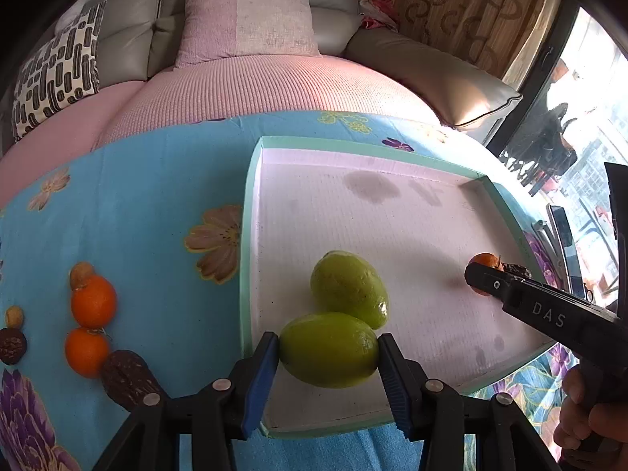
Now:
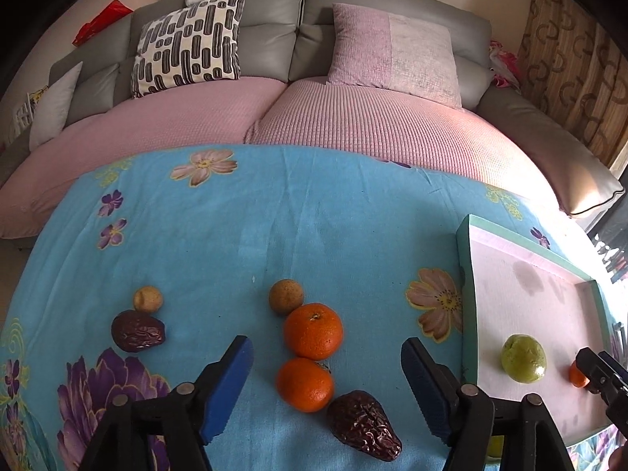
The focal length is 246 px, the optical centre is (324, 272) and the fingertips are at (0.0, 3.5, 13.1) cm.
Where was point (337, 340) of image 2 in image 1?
[103, 304]
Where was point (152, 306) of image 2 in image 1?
[15, 321]
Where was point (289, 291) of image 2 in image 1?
[76, 272]
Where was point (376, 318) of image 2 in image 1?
[153, 274]
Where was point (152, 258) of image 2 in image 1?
[16, 283]
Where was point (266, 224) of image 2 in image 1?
[79, 221]
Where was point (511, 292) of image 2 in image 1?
[338, 205]
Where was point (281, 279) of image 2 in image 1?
[75, 264]
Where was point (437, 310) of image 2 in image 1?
[221, 249]
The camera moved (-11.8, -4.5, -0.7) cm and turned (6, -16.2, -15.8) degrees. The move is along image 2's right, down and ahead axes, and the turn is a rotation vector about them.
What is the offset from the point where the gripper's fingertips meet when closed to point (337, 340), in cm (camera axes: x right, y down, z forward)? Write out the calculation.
Match in image 1: (103, 304)
Lens distortion: too large to triangulate
Estimated depth ≈ 15.3 cm
Right of the camera = (x - centre x) * depth / focal length = (337 - 324) * 15.3 / 246 = 0.8 cm
Down from the camera = (y - centre y) * depth / focal length = (340 - 272) * 15.3 / 246 = 4.2 cm
Offset = (right, down, depth) - fingertips = (0.8, 4.2, 15.3) - (0.0, 3.5, 13.1) = (0.8, 0.7, 2.2) cm
Between the fingers? no
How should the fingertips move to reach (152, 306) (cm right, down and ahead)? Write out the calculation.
Match in image 1: (15, 321)
Lens distortion: too large to triangulate
Estimated depth ≈ 15.5 cm
Right of the camera ≈ -13.3 cm
Down from the camera ≈ 2.6 cm
Offset = (right, down, depth) - fingertips = (-13.3, 2.6, 15.5) - (0.0, 3.5, 13.1) = (-13.3, -0.9, 2.4) cm
Between the fingers? no
